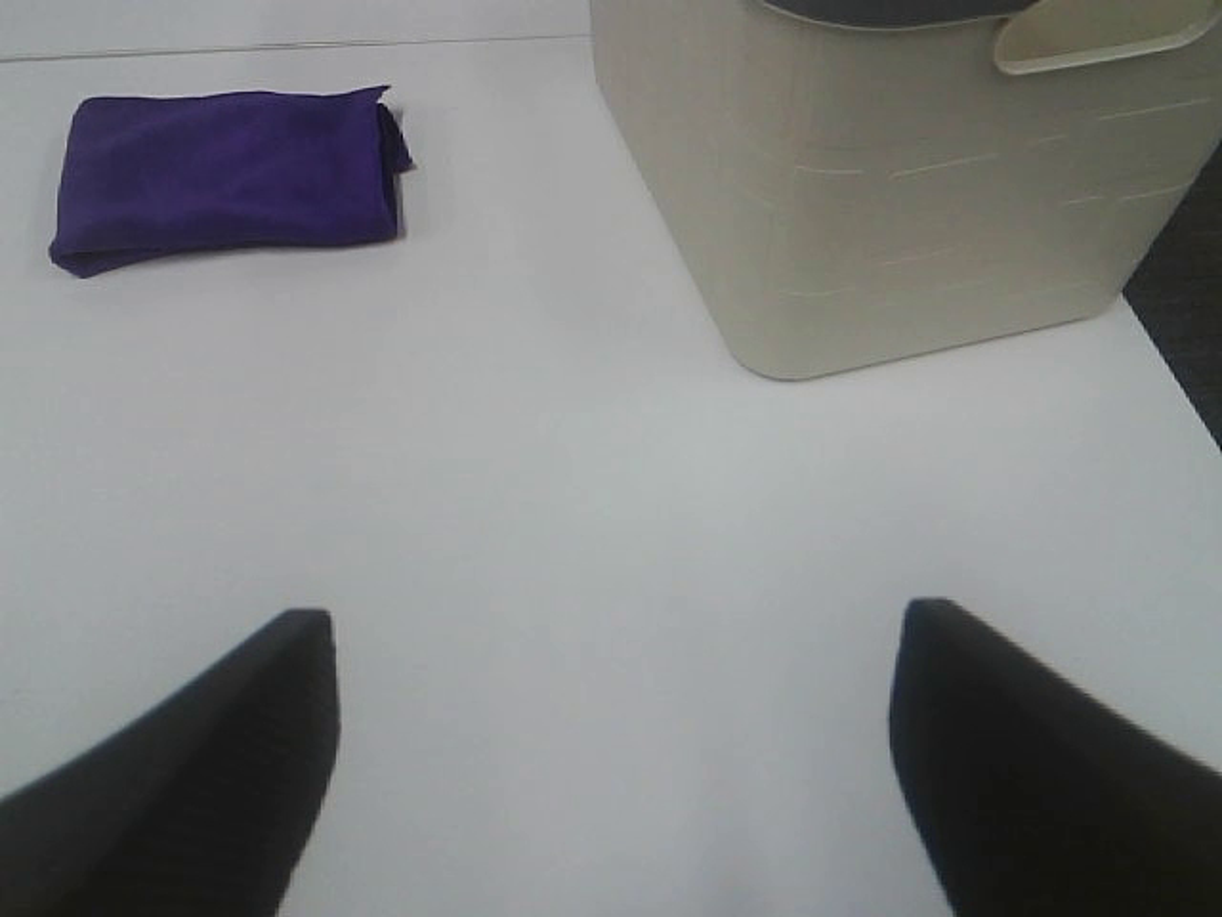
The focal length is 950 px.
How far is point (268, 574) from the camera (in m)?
0.393
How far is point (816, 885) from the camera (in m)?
0.317
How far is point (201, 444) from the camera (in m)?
0.437
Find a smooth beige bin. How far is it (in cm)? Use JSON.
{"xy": [898, 191], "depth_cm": 37.0}
